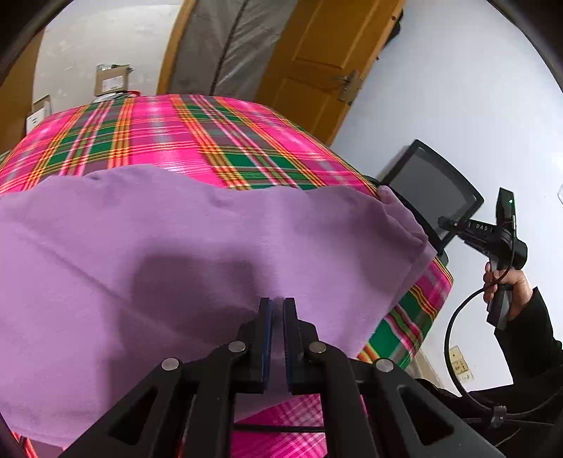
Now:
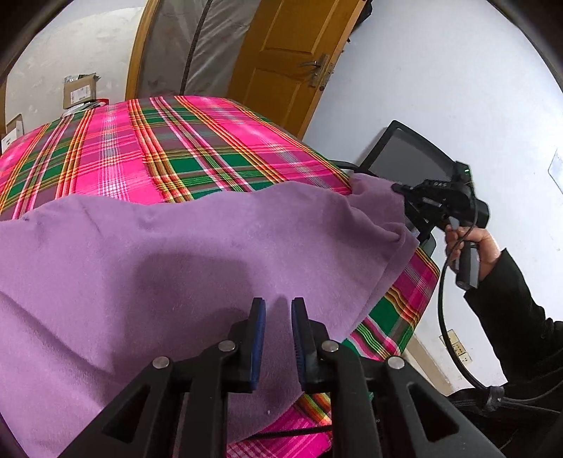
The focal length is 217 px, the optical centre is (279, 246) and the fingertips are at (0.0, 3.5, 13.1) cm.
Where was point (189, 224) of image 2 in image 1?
[259, 209]
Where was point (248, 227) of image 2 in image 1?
[303, 221]
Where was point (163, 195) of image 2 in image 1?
[224, 182]
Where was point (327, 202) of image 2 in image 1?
[369, 208]
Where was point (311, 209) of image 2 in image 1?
[356, 211]
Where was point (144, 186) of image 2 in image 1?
[204, 172]
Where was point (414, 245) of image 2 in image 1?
[432, 255]
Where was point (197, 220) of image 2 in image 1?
[266, 206]
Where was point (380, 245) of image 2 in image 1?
[408, 250]
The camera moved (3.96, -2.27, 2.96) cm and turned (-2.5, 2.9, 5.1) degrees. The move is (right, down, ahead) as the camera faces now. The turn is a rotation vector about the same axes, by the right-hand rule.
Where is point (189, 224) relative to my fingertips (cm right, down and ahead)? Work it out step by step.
Match in image 1: (259, 209)
Lens distortion: too large to triangulate
Depth by eye ≈ 16.0 cm
Right of the camera ≈ -7.2 cm
Down from the camera ≈ -1.7 cm
Offset = (right, down, depth) − fingertips = (-7.2, -1.7, 16.0) − (0.0, 3.5, 13.1) = (-7.2, -5.2, 2.9) cm
Would the fingertips close on that exact spot? no
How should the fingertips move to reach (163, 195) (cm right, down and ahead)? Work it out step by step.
Match in image 1: (224, 182)
Lens distortion: too large to triangulate
Depth by eye ≈ 19.7 cm
Right of the camera ≈ -12.1 cm
Down from the camera ≈ -5.4 cm
Offset = (right, down, depth) − fingertips = (-12.1, -5.4, 19.7) − (0.0, 3.5, 13.1) = (-12.1, -8.9, 6.6) cm
Would the fingertips close on that exact spot? no
